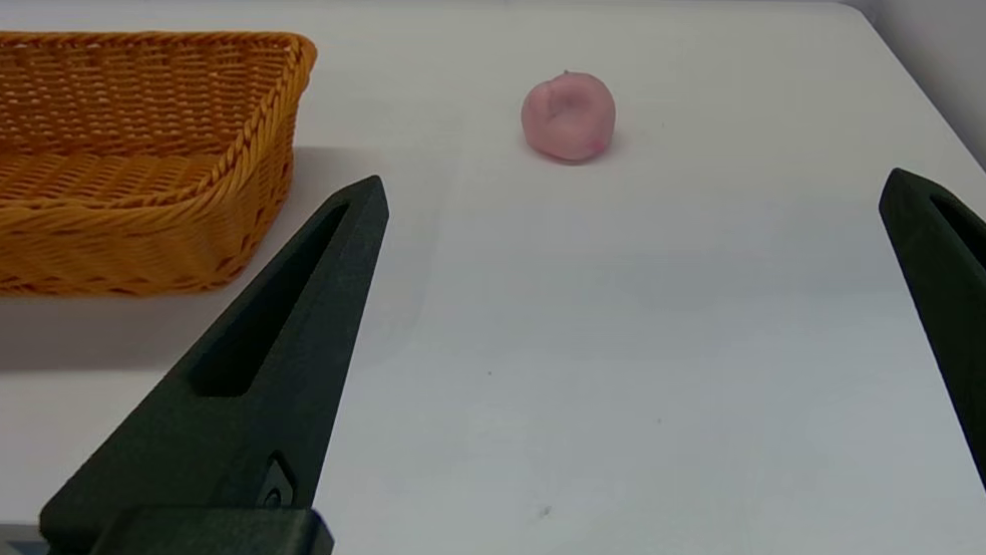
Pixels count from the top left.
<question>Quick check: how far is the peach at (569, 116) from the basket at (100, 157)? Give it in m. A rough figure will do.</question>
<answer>0.33 m</answer>
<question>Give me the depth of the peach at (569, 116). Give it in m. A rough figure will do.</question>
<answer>0.45 m</answer>
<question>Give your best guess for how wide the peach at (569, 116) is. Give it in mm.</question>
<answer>67 mm</answer>
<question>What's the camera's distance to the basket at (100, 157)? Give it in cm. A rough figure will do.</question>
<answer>46 cm</answer>
